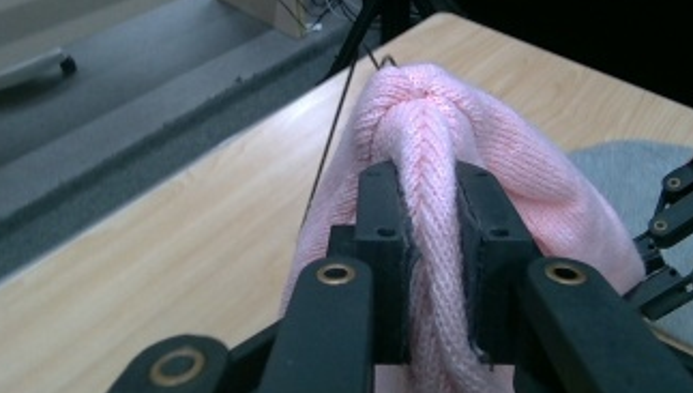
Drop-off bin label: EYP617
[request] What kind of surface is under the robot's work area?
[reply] A light wood-look tabletop
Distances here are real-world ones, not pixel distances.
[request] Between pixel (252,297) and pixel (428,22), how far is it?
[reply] roughly 51.5 centimeters
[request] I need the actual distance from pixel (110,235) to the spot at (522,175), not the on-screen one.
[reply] roughly 46.0 centimeters
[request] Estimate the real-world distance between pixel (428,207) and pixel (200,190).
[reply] roughly 46.3 centimeters
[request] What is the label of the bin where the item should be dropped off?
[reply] The drop-off bin's label is EYP617.
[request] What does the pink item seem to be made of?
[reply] Knitted fabric
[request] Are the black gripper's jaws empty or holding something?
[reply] Holding something
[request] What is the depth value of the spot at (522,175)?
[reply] roughly 12.6 centimeters
